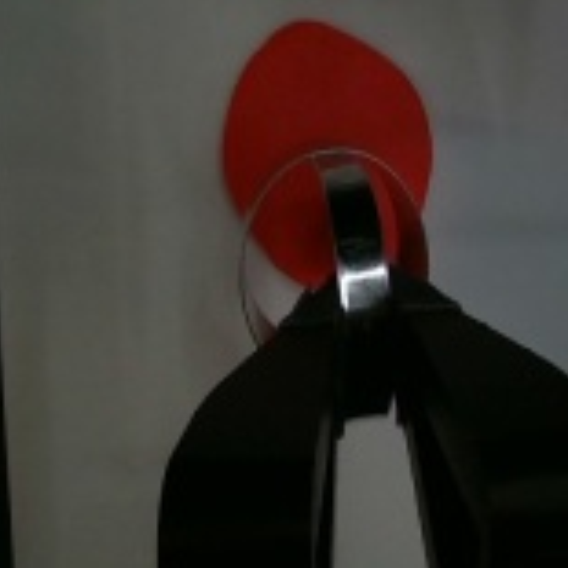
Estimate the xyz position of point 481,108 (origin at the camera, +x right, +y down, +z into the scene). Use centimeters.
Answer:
(9.0, -6.0, 25.1)

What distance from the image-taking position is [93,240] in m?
0.263

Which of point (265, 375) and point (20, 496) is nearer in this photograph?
point (265, 375)

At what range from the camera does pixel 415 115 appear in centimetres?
24.8

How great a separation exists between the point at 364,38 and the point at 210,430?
200 millimetres

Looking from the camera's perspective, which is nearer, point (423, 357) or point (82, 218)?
point (423, 357)

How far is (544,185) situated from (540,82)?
3.5 centimetres

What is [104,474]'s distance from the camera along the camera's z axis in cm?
27.1

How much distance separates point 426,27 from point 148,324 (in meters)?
0.161

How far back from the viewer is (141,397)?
268mm

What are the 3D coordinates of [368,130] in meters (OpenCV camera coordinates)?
(0.037, -0.051, 0.249)

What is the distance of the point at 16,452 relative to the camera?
272 mm

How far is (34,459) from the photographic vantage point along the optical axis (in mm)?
272

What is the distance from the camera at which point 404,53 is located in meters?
0.251

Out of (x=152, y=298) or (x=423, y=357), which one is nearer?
(x=423, y=357)

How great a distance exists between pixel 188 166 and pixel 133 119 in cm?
2.9

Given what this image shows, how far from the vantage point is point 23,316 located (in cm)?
26.7

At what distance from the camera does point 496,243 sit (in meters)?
0.256

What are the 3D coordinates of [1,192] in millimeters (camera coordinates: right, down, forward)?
(-125, -31, 262)

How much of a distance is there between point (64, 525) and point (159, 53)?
0.545ft
